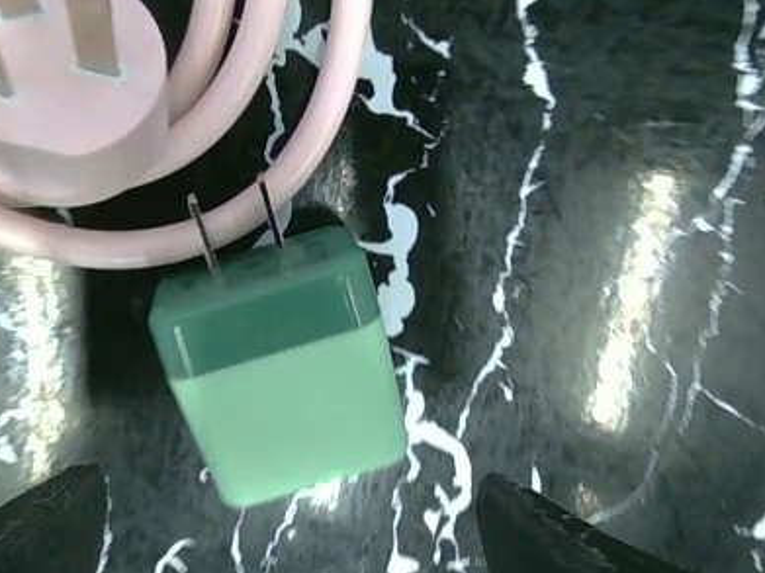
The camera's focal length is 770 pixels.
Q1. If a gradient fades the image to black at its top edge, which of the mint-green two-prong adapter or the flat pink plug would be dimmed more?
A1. The flat pink plug

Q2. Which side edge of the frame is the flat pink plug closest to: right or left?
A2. Left

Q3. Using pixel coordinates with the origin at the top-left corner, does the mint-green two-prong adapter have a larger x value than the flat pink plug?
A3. Yes

